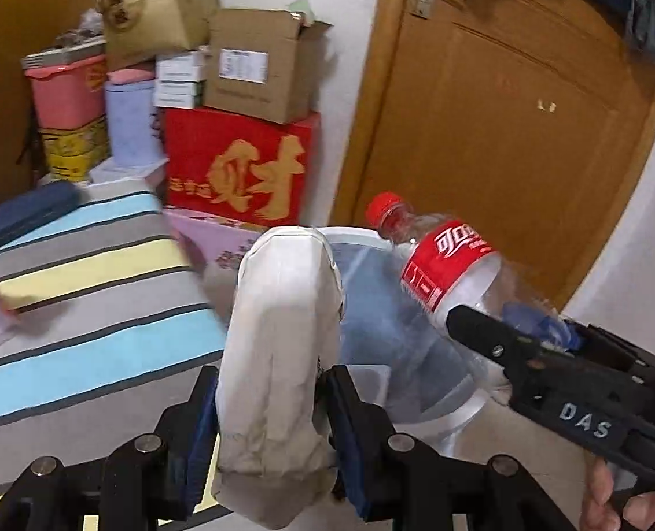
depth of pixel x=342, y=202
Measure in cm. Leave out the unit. 104.2
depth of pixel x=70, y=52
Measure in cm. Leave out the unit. 60.7
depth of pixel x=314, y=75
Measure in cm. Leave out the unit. 79.0
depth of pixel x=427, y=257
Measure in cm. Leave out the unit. 19.0
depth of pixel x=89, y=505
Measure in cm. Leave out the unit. 5.1
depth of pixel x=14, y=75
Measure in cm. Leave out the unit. 59.2
